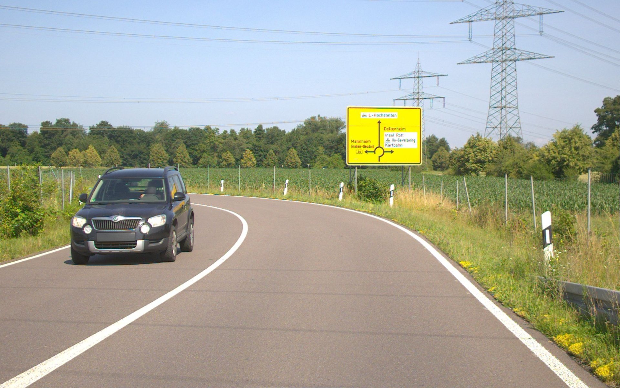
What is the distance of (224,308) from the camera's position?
1238 centimetres

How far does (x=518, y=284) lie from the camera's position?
13781 millimetres

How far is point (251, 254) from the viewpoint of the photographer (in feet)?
67.1

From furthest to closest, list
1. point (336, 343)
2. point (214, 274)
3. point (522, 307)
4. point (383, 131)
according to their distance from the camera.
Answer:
point (383, 131)
point (214, 274)
point (522, 307)
point (336, 343)

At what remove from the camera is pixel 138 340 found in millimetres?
10134

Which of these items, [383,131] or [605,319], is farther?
[383,131]

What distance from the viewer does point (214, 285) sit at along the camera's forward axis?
14.9 meters

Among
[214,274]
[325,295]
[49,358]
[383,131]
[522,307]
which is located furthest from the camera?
[383,131]

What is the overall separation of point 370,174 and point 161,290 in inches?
1430

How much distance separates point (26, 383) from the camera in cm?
803

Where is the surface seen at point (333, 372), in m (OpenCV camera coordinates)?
(0.20, 1.38, 8.45)

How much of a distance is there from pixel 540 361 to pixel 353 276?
284 inches

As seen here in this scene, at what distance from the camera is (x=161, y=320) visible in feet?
37.4

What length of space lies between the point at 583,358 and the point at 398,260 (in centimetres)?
942

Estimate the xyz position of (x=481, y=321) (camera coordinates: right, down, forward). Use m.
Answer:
(1.77, 1.33, 11.27)

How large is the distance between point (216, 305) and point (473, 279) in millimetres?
4364

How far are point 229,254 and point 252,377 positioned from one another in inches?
480

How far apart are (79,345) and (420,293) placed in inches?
210

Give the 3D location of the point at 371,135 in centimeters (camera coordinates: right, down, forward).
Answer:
(284, -243, 4958)

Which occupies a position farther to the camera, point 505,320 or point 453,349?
point 505,320

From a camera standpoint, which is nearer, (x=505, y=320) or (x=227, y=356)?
(x=227, y=356)

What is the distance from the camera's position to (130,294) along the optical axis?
1390cm

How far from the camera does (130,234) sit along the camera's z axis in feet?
63.4
